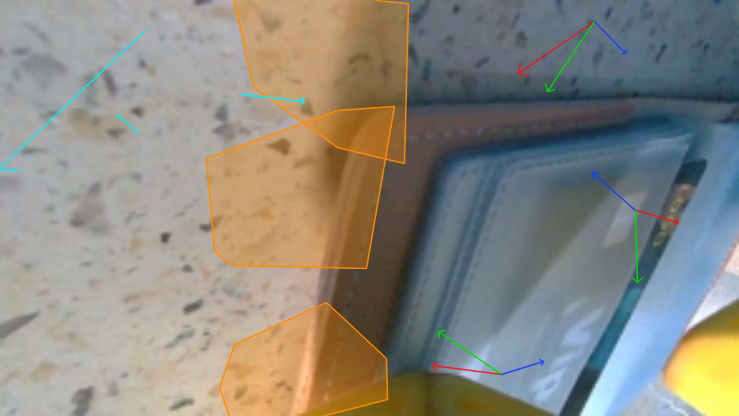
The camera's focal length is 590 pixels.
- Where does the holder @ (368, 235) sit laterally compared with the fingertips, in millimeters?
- left by 8 mm
